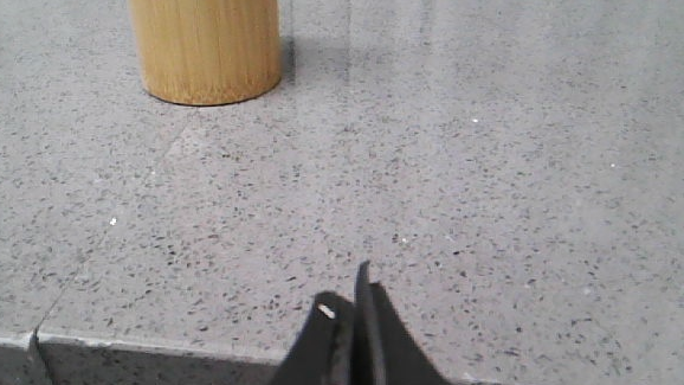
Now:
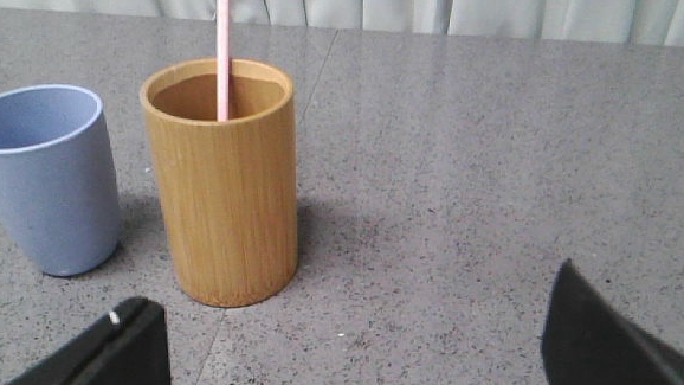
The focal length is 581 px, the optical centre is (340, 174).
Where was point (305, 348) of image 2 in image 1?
[288, 134]
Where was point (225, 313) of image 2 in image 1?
[198, 110]
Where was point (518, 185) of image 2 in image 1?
[521, 27]
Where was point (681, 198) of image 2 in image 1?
out of view
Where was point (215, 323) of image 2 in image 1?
[186, 117]
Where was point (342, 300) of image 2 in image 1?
[329, 102]
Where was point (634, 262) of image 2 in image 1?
[651, 74]
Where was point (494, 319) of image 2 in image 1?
[498, 113]
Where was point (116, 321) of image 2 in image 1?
on the gripper
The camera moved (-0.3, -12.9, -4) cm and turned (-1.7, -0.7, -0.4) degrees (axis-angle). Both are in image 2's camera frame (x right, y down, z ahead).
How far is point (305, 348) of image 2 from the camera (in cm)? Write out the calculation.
In image 1: (288, 134)
Lens distortion: small
Corrected for the turn = (288, 134) rotated by (1.7, 0.7, 0.4) degrees = (295, 116)
Shift in y = 116 - 348 = -232 px
Pixels from centre = 116 - 174 = -58 px
Depth = (focal length · move down - pixels from centre · move ahead) / shift = (581 · (-12.9) - (-58) · (-4)) / (-232) = (-7494.9 - 232) / (-232) = -7726.9 / (-232) = 33.3 cm
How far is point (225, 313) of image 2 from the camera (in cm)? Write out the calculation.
In image 1: (198, 110)
Lens distortion: small
Corrected for the turn = (198, 110) rotated by (1.7, 0.7, 0.4) degrees = (205, 92)
Shift in y = 92 - 313 = -221 px
Pixels from centre = 92 - 174 = -82 px
Depth = (focal length · move down - pixels from centre · move ahead) / shift = (581 · (-12.9) - (-82) · (-4)) / (-221) = (-7494.9 - 328) / (-221) = -7822.9 / (-221) = 35.4 cm
